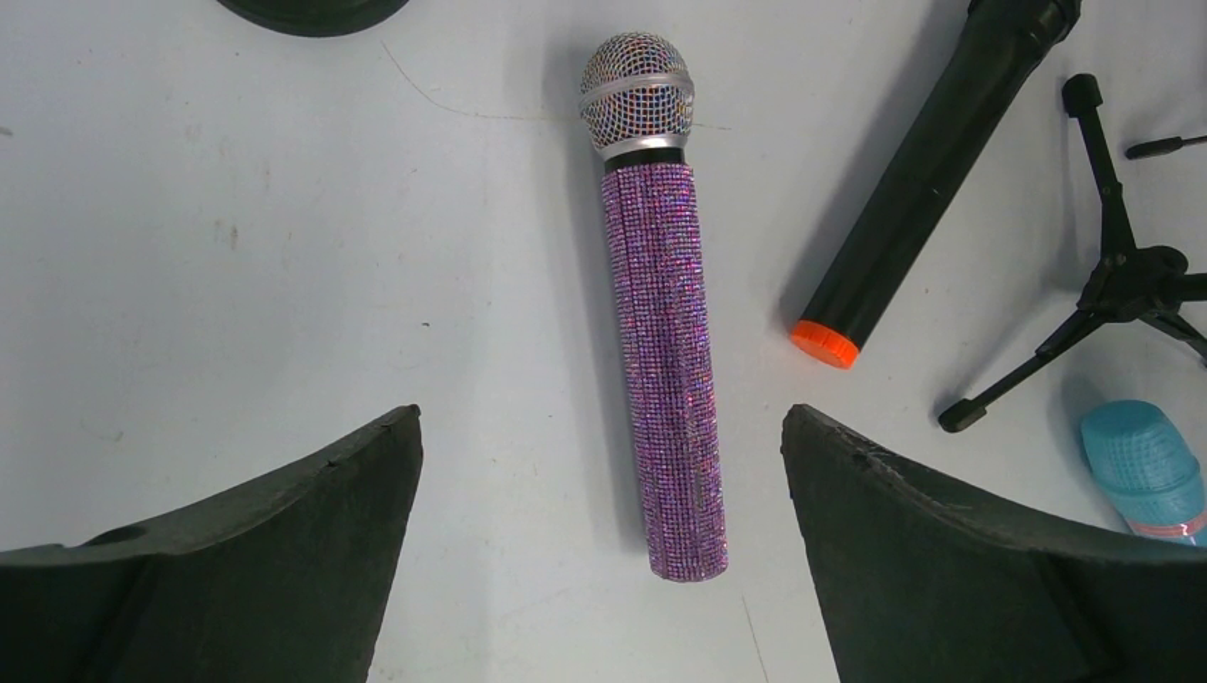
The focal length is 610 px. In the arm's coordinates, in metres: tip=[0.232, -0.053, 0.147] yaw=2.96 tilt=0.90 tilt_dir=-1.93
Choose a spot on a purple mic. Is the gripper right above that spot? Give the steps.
Purple mic: pixel (658, 313)
Going straight down, the gripper lands at: (540, 386)
Error right in the image ≈ 0.046 m
Error up in the image ≈ 0.032 m
Image right, in the arm's axes = (cos(yaw), sin(yaw)) = (cos(2.96), sin(2.96)) = (-0.984, 0.181)
Image up, in the arm's axes = (-sin(yaw), cos(yaw)) = (-0.181, -0.984)
Move = error right * image right + error up * image up = 0.046 * (-0.984, 0.181) + 0.032 * (-0.181, -0.984) = (-0.051, -0.023) m
Goal = tip + move = (0.232, -0.053) + (-0.051, -0.023) = (0.181, -0.076) m
Length of the move = sqrt((-0.051)^2 + (-0.023)^2) = 0.056 m
Lined up (within 0.02 m)? 0.056 >= 0.02, so no
